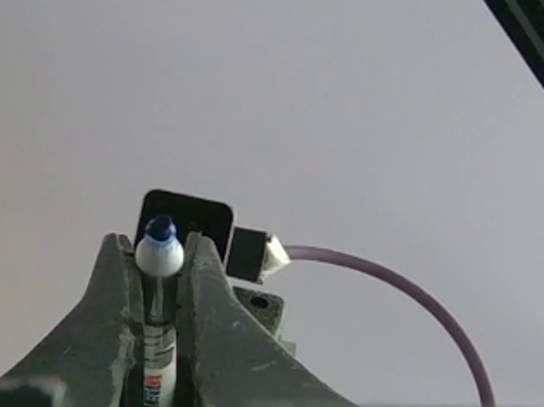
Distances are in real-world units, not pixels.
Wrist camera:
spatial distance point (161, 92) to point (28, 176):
176 millimeters
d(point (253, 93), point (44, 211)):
269 millimeters
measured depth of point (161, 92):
829 millimeters
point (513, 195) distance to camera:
893 millimeters
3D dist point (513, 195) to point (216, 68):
367 millimeters
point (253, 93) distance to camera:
850 millimeters
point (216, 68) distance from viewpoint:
846 millimeters
